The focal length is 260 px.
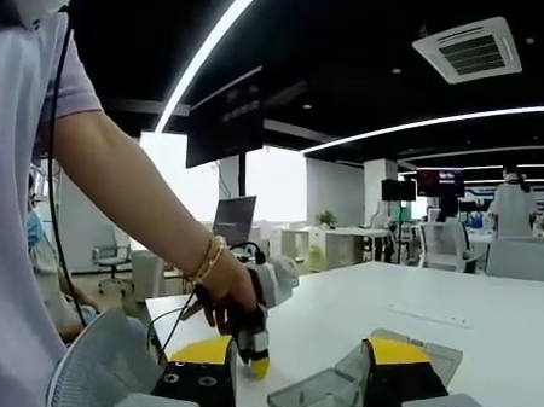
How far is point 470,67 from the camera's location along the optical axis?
168.8cm

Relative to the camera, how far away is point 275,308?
0.69m

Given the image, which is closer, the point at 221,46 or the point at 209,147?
the point at 209,147

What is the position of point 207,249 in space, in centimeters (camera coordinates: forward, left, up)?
(29.1, 7.7, -5.3)

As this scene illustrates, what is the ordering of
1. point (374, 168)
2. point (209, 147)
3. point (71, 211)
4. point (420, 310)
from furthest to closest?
point (374, 168)
point (71, 211)
point (209, 147)
point (420, 310)

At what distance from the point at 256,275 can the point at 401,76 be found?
3.37 meters

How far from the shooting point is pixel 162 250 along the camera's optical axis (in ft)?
0.88

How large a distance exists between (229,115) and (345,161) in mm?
5832

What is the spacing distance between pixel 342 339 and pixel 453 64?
2697 millimetres

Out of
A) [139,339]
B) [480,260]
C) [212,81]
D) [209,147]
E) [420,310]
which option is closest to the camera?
[139,339]

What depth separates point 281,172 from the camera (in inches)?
225.31

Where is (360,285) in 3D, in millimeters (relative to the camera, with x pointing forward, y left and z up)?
(898, -339, -312)

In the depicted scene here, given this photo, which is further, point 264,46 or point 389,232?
point 389,232

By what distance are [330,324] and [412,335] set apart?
205 millimetres

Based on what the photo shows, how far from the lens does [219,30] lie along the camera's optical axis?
6.009 ft

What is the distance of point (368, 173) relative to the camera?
608.3 cm

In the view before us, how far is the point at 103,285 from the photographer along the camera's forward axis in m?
3.12

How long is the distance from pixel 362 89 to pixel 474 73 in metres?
1.70

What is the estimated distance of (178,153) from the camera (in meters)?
4.58

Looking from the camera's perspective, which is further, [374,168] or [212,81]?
[374,168]

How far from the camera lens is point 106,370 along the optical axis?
0.579 ft

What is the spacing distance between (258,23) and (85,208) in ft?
13.13

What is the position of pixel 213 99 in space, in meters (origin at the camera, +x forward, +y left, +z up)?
(1.154, 0.289, 0.511)
